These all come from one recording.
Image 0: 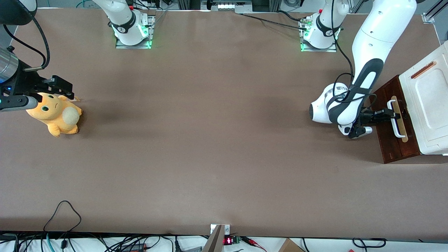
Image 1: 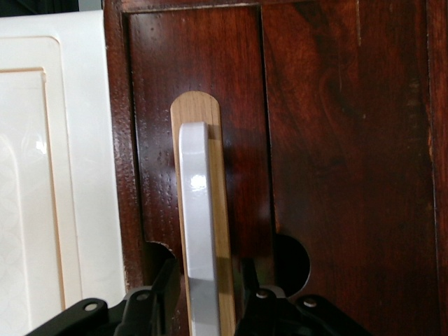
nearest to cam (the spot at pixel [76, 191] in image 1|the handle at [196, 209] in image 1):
handle at [196, 209] in image 1
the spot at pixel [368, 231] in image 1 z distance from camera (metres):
0.16
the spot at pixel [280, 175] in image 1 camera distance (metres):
0.16
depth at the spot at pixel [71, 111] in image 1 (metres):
0.16
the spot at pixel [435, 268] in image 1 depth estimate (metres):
0.17
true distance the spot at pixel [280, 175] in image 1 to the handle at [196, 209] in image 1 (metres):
0.06
